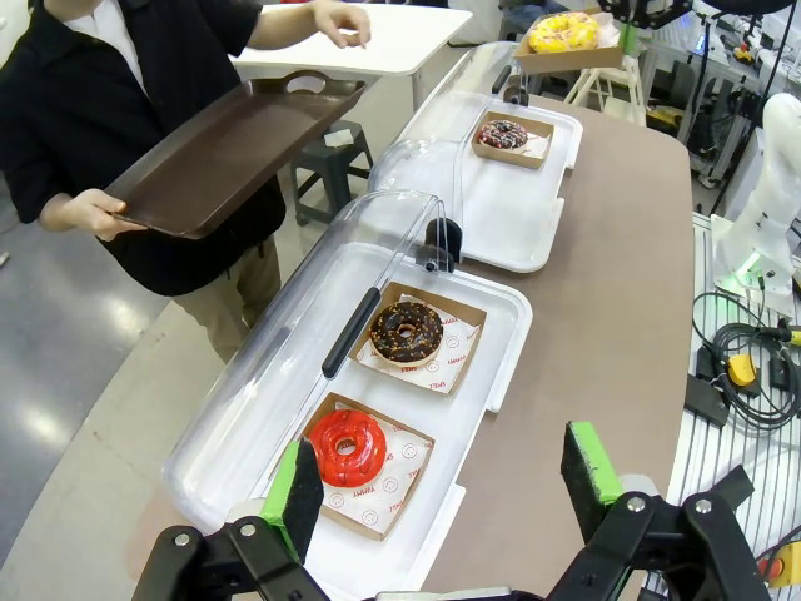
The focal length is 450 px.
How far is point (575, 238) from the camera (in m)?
0.753
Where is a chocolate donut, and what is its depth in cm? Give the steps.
Position in the image: (407, 331)
Edge pixels: (369, 334), (442, 334)
Apparent span = 442 - 369 = 73 px
Real span ≈ 9.6 cm
Depth = focal length × real span / apparent span = 450 × 9.6 / 73 = 59.2 cm
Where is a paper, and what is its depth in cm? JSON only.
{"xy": [438, 376], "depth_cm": 56.7}
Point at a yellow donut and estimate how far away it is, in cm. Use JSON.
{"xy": [566, 31], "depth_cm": 47.0}
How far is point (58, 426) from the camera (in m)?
1.459
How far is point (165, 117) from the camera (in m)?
0.555
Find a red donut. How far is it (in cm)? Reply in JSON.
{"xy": [343, 428], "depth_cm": 51.4}
